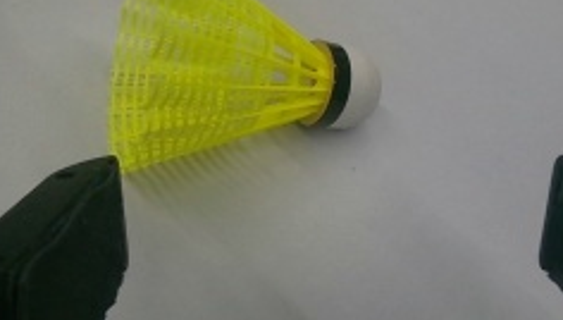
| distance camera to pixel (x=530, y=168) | 0.181 m |
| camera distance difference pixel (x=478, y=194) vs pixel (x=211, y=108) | 0.037 m |
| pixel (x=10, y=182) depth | 0.142 m |
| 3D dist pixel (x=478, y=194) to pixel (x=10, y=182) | 0.142 m |
